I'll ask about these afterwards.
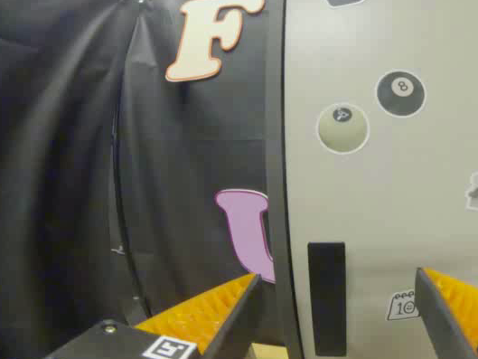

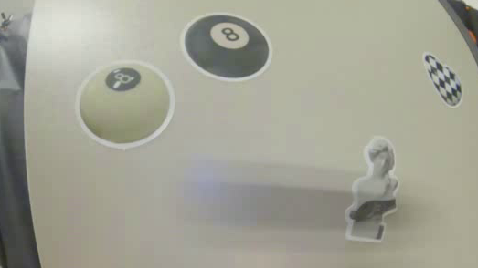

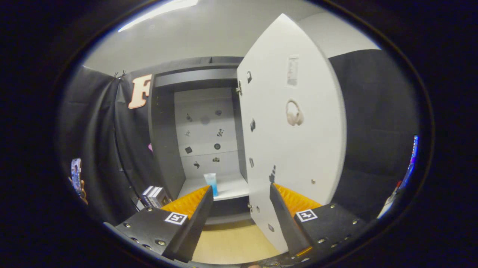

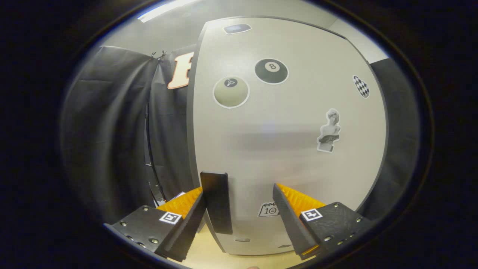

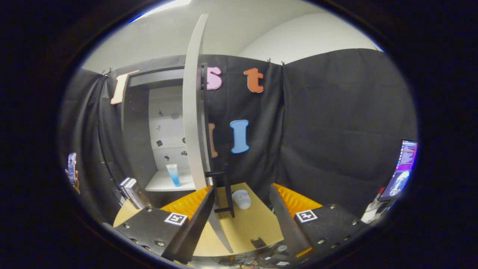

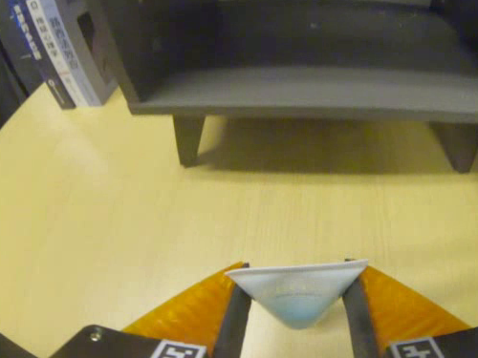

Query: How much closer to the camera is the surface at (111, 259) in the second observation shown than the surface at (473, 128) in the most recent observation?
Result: 0.158m
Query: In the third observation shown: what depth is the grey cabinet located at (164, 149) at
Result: 0.455m
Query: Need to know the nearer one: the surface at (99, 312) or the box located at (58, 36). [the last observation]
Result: the surface at (99, 312)
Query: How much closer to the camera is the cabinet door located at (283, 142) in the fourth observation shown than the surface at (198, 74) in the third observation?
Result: 0.306m
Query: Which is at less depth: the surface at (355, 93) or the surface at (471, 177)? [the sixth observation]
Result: the surface at (355, 93)
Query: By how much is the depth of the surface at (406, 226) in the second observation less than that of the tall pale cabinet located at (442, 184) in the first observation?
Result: 0.053m
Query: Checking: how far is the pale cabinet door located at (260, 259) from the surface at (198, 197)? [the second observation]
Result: 0.045m
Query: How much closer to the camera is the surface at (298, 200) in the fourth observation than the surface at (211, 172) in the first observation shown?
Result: 0.618m
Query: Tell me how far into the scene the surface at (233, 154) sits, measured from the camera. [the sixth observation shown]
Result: 0.380m
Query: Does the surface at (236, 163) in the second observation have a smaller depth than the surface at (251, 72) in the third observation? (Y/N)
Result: Y
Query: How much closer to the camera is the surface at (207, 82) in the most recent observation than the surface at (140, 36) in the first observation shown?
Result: 0.501m
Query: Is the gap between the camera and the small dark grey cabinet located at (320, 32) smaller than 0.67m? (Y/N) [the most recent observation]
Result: Y
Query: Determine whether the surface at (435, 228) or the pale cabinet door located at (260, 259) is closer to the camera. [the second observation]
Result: the pale cabinet door located at (260, 259)
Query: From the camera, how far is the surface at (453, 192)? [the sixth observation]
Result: 0.295m
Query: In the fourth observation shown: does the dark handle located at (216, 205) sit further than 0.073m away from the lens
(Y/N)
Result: Y
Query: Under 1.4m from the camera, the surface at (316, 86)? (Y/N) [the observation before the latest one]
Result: Y
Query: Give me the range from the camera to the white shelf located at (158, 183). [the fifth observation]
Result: 0.489m
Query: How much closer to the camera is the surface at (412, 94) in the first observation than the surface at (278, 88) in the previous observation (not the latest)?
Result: 0.750m
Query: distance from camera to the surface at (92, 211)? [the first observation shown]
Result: 0.764m
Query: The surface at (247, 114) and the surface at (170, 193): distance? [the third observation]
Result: 0.475m
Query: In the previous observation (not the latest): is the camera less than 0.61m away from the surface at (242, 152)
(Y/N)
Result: N
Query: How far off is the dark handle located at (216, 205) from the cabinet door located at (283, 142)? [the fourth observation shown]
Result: 0.115m
